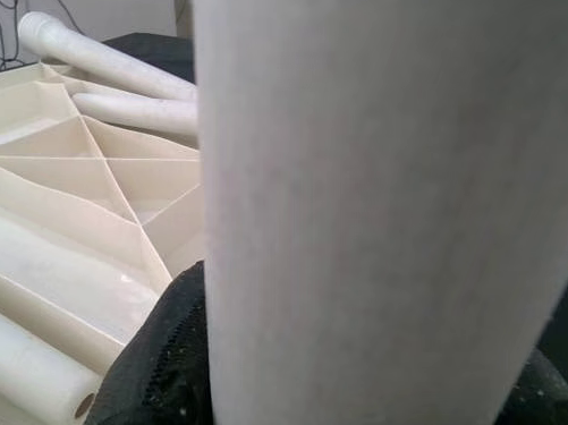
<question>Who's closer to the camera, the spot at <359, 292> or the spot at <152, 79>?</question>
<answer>spot at <359, 292></answer>
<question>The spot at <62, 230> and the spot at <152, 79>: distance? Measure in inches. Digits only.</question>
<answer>7.0</answer>
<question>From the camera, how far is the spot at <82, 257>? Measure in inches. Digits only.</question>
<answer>9.6</answer>
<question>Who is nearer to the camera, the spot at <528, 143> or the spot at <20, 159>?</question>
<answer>spot at <528, 143></answer>
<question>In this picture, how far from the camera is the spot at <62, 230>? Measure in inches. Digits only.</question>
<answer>10.2</answer>
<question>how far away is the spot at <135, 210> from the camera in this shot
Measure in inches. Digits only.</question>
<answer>11.5</answer>
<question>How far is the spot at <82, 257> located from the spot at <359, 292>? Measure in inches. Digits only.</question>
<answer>8.9</answer>
